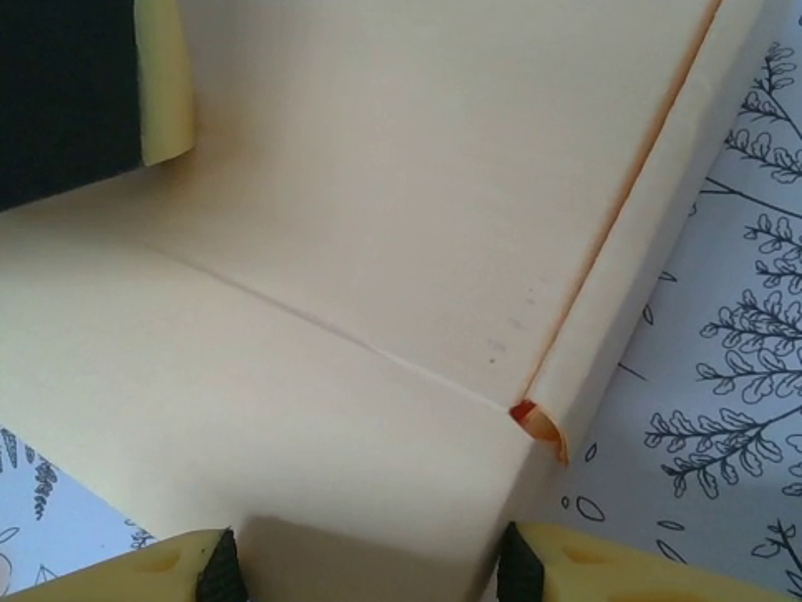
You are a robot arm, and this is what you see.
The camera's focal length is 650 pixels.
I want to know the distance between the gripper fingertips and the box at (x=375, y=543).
0.6 cm.

